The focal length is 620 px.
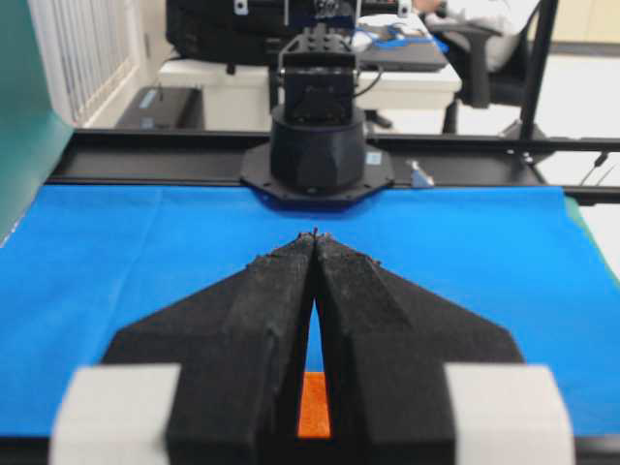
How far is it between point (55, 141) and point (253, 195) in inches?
13.95

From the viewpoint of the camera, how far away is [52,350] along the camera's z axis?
92 millimetres

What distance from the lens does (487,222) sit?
2.497ft

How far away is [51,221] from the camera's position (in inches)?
30.95

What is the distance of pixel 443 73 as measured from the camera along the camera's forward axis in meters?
1.513

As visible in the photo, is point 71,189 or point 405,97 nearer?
point 71,189

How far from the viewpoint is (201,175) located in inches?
35.40

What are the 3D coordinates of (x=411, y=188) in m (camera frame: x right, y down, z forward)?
(0.154, -0.056, 0.853)

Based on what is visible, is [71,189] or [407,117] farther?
[407,117]

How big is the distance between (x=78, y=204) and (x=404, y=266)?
1.448 ft

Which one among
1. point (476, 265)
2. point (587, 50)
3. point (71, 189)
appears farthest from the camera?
point (587, 50)

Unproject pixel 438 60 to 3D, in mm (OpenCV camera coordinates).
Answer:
(340, -413, 1511)

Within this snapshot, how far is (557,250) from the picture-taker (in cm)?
70.2

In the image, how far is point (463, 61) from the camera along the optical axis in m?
2.281

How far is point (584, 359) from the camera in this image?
8.9 centimetres

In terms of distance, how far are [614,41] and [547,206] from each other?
405.7 cm

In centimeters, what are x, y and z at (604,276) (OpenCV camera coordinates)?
(32.5, 5.1, 65.5)

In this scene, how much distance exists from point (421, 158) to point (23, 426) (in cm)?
90.7

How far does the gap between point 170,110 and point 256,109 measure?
236mm

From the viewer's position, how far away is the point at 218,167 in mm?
928

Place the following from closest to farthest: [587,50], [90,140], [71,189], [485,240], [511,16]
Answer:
[485,240] < [71,189] < [90,140] < [511,16] < [587,50]

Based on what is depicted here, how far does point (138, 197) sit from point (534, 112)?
2.174 ft

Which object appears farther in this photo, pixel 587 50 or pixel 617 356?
pixel 587 50
